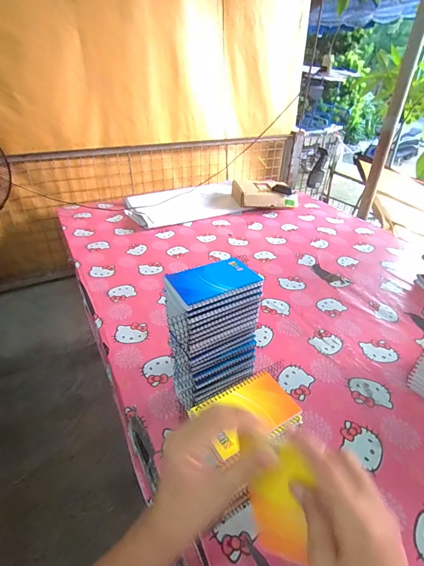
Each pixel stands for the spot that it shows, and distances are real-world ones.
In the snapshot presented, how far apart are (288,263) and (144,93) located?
1056 millimetres

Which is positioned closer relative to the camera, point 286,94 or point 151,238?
point 151,238

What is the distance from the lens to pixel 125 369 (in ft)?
2.27

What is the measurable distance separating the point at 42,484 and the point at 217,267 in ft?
4.70

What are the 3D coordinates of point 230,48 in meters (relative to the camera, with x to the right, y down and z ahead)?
(0.095, -1.219, 1.645)

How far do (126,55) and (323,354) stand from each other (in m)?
1.46

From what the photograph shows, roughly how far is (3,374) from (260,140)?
1.93 metres

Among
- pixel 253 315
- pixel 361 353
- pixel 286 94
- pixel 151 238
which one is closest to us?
pixel 253 315

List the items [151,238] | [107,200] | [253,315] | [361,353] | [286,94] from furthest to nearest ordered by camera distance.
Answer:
[286,94] → [107,200] → [151,238] → [361,353] → [253,315]

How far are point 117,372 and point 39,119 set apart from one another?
1149 millimetres

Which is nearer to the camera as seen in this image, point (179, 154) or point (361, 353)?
point (361, 353)

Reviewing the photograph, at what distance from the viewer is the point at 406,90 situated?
1.40m

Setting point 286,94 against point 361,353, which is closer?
point 361,353

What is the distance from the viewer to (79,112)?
1355mm

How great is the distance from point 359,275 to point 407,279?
0.17 m

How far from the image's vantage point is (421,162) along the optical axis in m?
2.06

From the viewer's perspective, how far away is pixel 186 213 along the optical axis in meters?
1.40

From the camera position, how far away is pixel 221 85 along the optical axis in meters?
1.67

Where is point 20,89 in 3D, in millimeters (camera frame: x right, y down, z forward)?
(-723, -731, 1195)

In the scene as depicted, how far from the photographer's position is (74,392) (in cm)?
167.9

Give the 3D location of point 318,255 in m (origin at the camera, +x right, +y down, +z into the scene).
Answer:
(0.392, -0.102, 1.161)

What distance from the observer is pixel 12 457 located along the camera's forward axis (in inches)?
56.12

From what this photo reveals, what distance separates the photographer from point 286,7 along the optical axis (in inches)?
67.41
